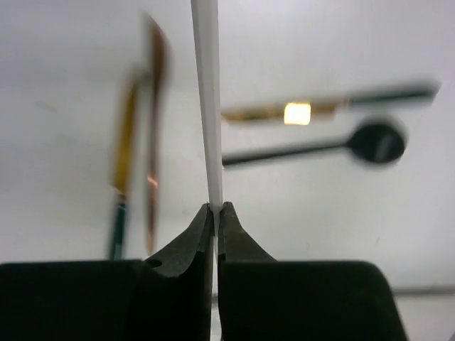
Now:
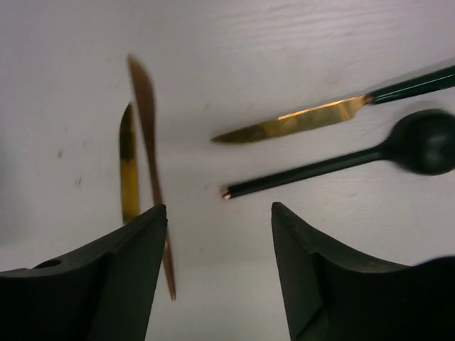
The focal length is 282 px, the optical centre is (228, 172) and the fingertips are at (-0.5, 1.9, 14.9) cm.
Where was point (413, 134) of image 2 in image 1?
[369, 136]
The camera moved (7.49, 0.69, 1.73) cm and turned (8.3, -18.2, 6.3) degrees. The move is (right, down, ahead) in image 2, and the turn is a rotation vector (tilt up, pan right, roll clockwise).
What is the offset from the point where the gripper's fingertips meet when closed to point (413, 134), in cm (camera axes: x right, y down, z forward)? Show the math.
Same point in image 1: (369, 136)
Lens distortion: small
Corrected for the turn = (369, 136) rotated by (-8.3, 18.2, -6.3) degrees = (500, 149)
Disparity in x = 500 - 413 = 87 px
Pixels from centre = 500 - 228 = 272 px
Depth = (focal length * move right - pixels from centre * move ahead) / disparity = (282 * 7.49 - 272 * 1.73) / 87 = (2112.18 - 470.56) / 87 = 1641.62 / 87 = 18.9 cm
Right of the camera = (x - centre x) * depth / focal length = (413 - 228) * 18.9 / 282 = 12.4 cm
Down from the camera = (y - centre y) * depth / focal length = (134 - 172) * 18.9 / 282 = -2.5 cm
Offset = (right, down, depth) - fingertips = (12.4, -2.5, 18.9) - (-0.5, 1.9, 14.9) = (12.9, -4.4, 4.0) cm
Between the fingers? no
